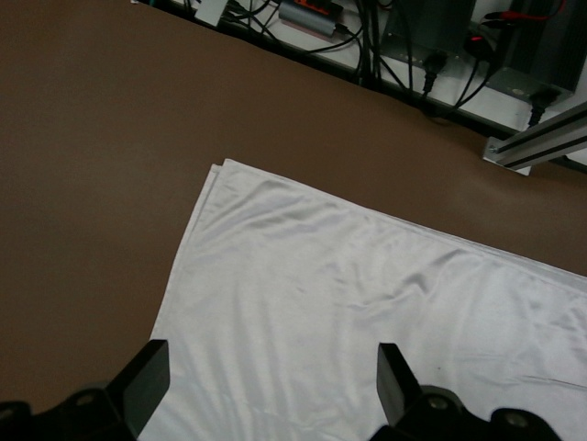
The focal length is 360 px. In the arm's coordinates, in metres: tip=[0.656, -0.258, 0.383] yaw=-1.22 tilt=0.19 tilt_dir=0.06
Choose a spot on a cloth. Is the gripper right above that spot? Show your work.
Cloth: pixel (292, 277)
Going straight down, the gripper lands at: (277, 288)
Gap right in the picture ≈ 0.024 m
Gap up in the picture ≈ 0.017 m
Picture right, in the arm's axes = (cos(yaw), sin(yaw)) = (cos(-1.22), sin(-1.22)) = (0.344, -0.939)
Picture up, in the arm's axes = (-sin(yaw), cos(yaw)) = (0.939, 0.344)
Move = gap right × picture right + gap up × picture up = 0.024 × (0.344, -0.939) + 0.017 × (0.939, 0.344) = (0.024, -0.017) m
Target = tip + move = (0.656, -0.258) + (0.024, -0.017) = (0.680, -0.275) m
Distance to move = √(0.024² + (-0.017)²) = 0.029 m
Lined up (within 0.02 m)? 0.029 ≥ 0.02, so no
